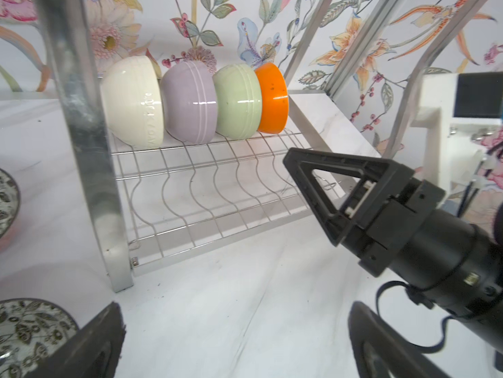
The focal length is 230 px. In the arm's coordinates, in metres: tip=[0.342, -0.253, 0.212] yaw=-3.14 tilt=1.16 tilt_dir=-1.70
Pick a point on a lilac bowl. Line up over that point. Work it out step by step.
Lilac bowl: at (188, 94)
Spot straight below the gripper: (176, 359)
Error right in the picture ≈ -0.039 m, ignoring height (the point only appears right of the landing spot because of the viewpoint)
Error up in the picture ≈ 0.255 m
Picture right, in the arm's axes = (cos(yaw), sin(yaw)) = (cos(-3.14), sin(-3.14)) = (-1.000, -0.002)
Picture up, in the arm's axes = (-sin(yaw), cos(yaw)) = (0.002, -1.000)
Move = error right × picture right + error up × picture up = -0.039 × (-1.000, -0.002) + 0.255 × (0.002, -1.000) = (0.040, -0.255) m
New position = tip + move = (0.342, -0.253) + (0.040, -0.255) = (0.382, -0.508) m
Distance to move = √(0.040² + (-0.255)²) = 0.258 m
Already lined up (within 0.02 m)? 0.258 ≥ 0.02, so no
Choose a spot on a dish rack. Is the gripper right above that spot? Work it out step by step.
Dish rack: at (200, 194)
Spot straight below the gripper: (176, 359)
Error right in the picture ≈ 0.004 m
Error up in the picture ≈ 0.201 m
Picture right, in the arm's axes = (cos(yaw), sin(yaw)) = (cos(-3.14), sin(-3.14)) = (-1.000, -0.002)
Picture up, in the arm's axes = (-sin(yaw), cos(yaw)) = (0.002, -1.000)
Move = error right × picture right + error up × picture up = 0.004 × (-1.000, -0.002) + 0.201 × (0.002, -1.000) = (-0.004, -0.201) m
New position = tip + move = (0.342, -0.253) + (-0.004, -0.201) = (0.338, -0.454) m
Distance to move = √((-0.004)² + (-0.201)²) = 0.201 m
Lined up (within 0.02 m)? 0.201 ≥ 0.02, so no
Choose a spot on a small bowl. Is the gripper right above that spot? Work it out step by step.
Small bowl: at (131, 100)
Spot straight below the gripper: (176, 359)
Error right in the picture ≈ -0.101 m
Error up in the picture ≈ 0.221 m
Picture right, in the arm's axes = (cos(yaw), sin(yaw)) = (cos(-3.14), sin(-3.14)) = (-1.000, -0.002)
Picture up, in the arm's axes = (-sin(yaw), cos(yaw)) = (0.002, -1.000)
Move = error right × picture right + error up × picture up = -0.101 × (-1.000, -0.002) + 0.221 × (0.002, -1.000) = (0.101, -0.221) m
New position = tip + move = (0.342, -0.253) + (0.101, -0.221) = (0.443, -0.474) m
Distance to move = √(0.101² + (-0.221)²) = 0.243 m
Lined up (within 0.02 m)? 0.243 ≥ 0.02, so no
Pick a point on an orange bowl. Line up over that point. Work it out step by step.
Orange bowl: at (270, 78)
Spot straight below the gripper: (176, 359)
Error right in the picture ≈ 0.081 m
Error up in the picture ≈ 0.339 m
Picture right, in the arm's axes = (cos(yaw), sin(yaw)) = (cos(-3.14), sin(-3.14)) = (-1.000, -0.002)
Picture up, in the arm's axes = (-sin(yaw), cos(yaw)) = (0.002, -1.000)
Move = error right × picture right + error up × picture up = 0.081 × (-1.000, -0.002) + 0.339 × (0.002, -1.000) = (-0.080, -0.339) m
New position = tip + move = (0.342, -0.253) + (-0.080, -0.339) = (0.262, -0.592) m
Distance to move = √((-0.080)² + (-0.339)²) = 0.348 m
Already lined up (within 0.02 m)? 0.348 ≥ 0.02, so no
